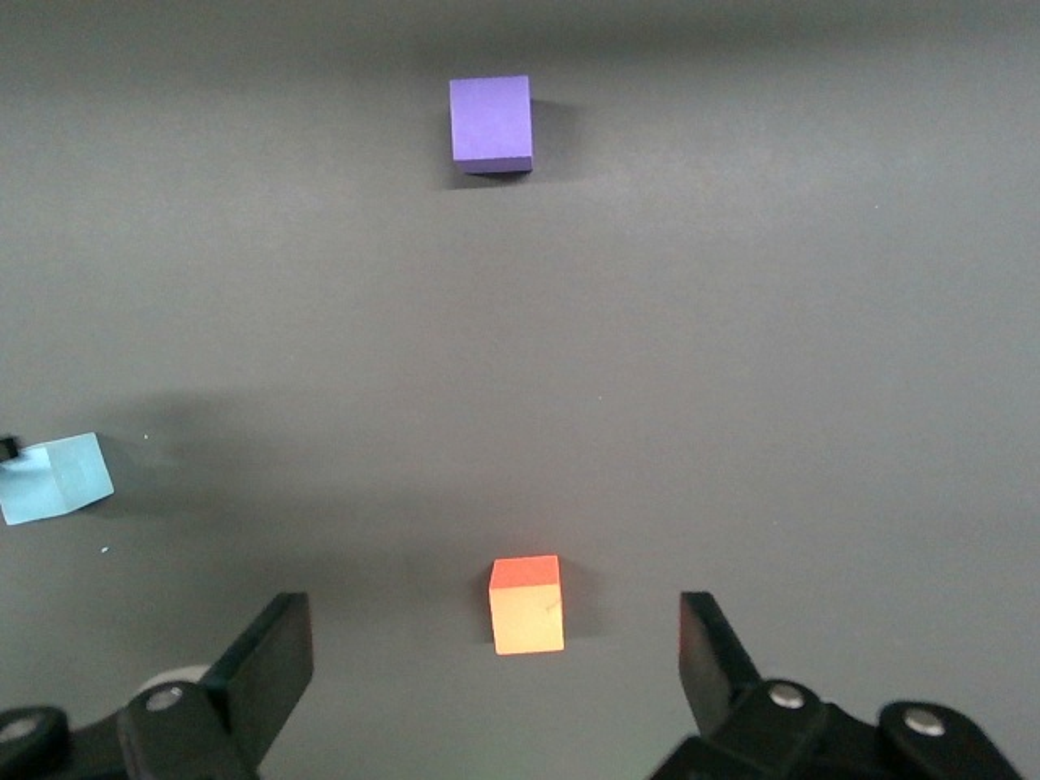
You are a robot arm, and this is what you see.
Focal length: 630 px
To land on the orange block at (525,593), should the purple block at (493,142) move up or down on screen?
down
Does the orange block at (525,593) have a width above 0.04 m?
yes
